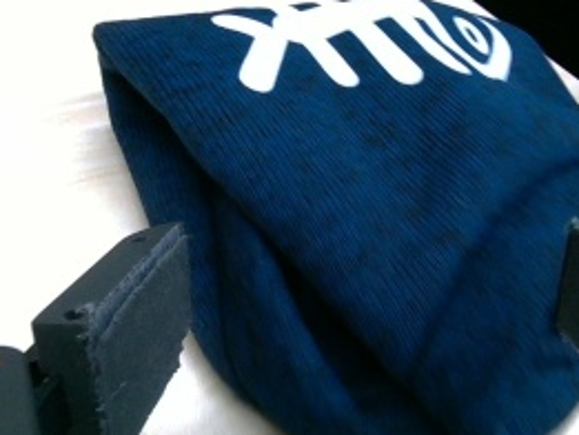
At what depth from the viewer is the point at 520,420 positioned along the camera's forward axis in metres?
0.122

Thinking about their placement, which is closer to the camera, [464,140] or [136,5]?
[464,140]

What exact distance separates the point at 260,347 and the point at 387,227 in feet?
0.148

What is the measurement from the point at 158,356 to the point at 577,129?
155 millimetres

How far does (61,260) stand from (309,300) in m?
0.071

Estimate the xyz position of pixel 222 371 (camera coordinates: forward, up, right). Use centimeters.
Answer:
(13.0, -4.1, -1.7)

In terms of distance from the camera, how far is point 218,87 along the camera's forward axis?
14.2cm

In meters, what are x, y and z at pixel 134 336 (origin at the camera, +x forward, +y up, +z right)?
(0.076, -0.018, -0.024)

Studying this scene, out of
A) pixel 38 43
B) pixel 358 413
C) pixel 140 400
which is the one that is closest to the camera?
pixel 140 400

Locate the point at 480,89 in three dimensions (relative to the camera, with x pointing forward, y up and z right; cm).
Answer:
(16.0, 4.4, 6.5)

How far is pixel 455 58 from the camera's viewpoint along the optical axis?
0.178 metres

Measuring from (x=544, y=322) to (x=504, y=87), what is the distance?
0.285 feet

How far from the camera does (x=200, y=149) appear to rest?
133 millimetres

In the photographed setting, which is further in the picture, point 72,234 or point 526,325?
point 72,234

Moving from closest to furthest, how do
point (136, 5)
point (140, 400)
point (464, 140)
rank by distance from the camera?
1. point (140, 400)
2. point (464, 140)
3. point (136, 5)

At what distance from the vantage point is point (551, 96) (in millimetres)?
212

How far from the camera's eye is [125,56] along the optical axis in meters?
0.147

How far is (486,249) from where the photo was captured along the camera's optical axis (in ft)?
0.417

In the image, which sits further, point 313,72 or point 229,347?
point 313,72

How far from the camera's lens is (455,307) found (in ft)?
0.395

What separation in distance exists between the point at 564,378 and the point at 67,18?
0.754ft

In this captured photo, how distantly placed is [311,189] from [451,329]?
51 millimetres

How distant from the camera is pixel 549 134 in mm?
154
